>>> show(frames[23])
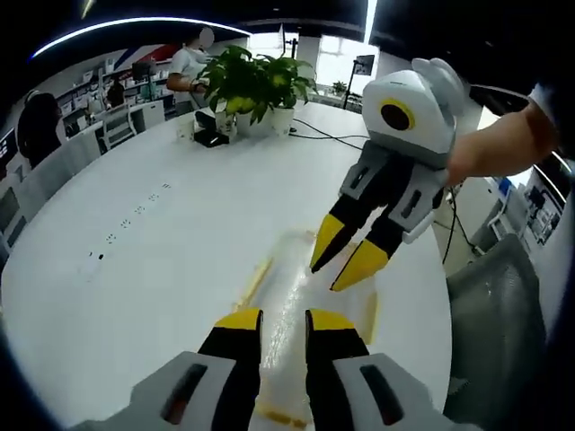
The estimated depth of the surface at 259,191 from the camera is 369 millimeters.
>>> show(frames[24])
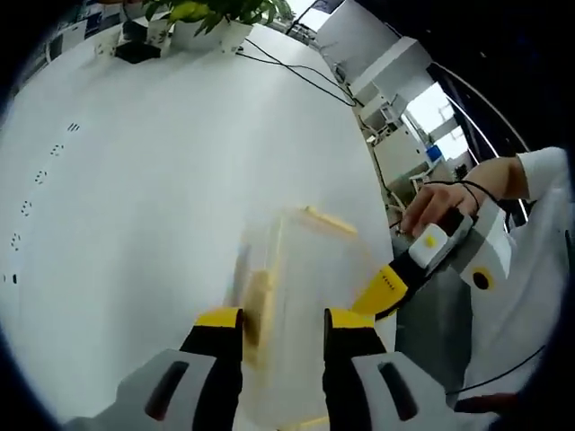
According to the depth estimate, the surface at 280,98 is 348 millimeters from the camera.
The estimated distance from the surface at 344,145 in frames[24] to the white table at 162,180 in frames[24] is 383 millimeters.
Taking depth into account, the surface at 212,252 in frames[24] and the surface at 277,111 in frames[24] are 283 millimeters apart.
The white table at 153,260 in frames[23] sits 226 millimeters from the camera.
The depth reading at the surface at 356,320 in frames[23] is 202 millimeters.
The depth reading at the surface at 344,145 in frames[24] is 404 millimeters.
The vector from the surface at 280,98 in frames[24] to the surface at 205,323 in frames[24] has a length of 416 millimeters.
